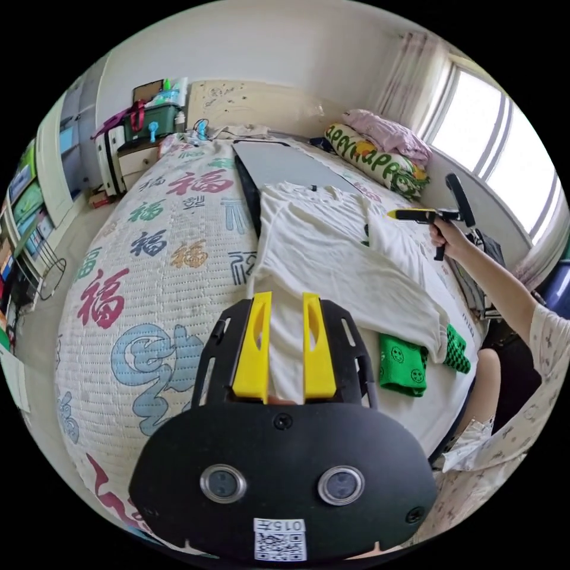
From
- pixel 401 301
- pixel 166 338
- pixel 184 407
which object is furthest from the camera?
pixel 401 301

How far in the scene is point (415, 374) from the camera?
0.755ft

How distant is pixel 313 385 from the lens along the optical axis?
0.208ft

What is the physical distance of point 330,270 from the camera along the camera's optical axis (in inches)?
14.88

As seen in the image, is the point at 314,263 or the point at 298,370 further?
the point at 314,263

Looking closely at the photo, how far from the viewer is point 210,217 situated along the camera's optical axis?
1.407 feet

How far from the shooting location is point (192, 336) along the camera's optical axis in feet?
0.838

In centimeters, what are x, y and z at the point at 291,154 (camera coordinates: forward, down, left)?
(104.2, -106.1, -2.7)

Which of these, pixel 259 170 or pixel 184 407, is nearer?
pixel 184 407

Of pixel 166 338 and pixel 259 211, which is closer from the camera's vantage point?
pixel 166 338

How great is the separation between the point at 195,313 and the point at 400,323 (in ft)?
1.329

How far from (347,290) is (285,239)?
0.192 m

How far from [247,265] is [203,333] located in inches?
6.79

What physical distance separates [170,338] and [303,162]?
1225mm

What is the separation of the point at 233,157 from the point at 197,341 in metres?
1.123

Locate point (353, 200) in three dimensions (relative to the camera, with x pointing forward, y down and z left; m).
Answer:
(0.657, -0.410, -0.299)

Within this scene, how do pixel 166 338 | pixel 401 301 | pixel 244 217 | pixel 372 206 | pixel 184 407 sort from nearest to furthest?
pixel 184 407 → pixel 166 338 → pixel 401 301 → pixel 244 217 → pixel 372 206

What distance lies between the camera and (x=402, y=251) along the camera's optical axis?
513mm

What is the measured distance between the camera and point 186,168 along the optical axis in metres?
0.648

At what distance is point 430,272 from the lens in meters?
0.495

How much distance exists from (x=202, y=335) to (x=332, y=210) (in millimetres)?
565

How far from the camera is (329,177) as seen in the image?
0.808 m

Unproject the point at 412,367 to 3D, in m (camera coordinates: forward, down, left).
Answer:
(0.240, 0.145, -0.236)
